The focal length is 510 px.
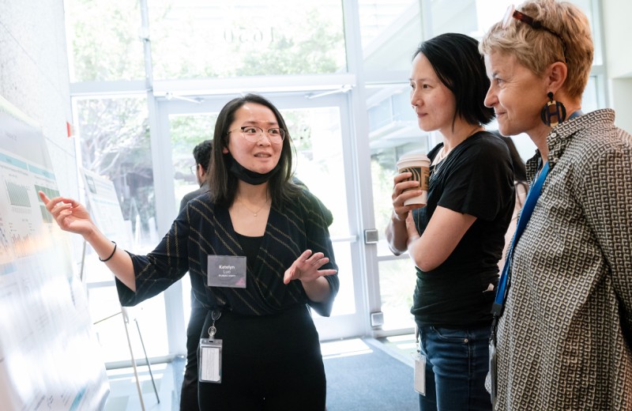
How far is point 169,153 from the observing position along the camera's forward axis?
493 centimetres

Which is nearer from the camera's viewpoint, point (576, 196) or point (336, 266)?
point (576, 196)

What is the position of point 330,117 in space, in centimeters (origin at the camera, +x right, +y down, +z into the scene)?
(15, -93, 534)

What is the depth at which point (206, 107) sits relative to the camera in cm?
502

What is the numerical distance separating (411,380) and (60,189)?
2.96 meters

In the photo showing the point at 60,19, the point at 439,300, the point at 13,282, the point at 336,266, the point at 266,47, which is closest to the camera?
the point at 13,282

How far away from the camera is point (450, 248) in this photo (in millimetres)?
1355

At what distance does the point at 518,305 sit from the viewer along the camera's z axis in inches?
40.7

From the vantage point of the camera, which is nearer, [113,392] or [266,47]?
[113,392]

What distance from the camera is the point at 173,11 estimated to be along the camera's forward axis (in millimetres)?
4941

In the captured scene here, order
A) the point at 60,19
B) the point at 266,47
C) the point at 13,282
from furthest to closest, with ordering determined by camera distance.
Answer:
the point at 266,47 > the point at 60,19 > the point at 13,282

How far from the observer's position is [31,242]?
4.39 feet

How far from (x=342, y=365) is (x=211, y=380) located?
312cm

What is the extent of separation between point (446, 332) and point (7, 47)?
7.48 ft

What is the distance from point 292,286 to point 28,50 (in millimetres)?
2283

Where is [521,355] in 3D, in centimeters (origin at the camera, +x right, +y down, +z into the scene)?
(41, 30, 101)

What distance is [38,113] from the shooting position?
117 inches

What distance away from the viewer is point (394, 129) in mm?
5387

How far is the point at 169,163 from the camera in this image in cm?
494

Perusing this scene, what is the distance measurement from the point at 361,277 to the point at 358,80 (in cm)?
204

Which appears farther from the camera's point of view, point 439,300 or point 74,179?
point 74,179

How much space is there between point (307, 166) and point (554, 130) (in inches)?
171

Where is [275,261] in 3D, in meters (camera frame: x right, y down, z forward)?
(-0.13, 0.18, 1.59)
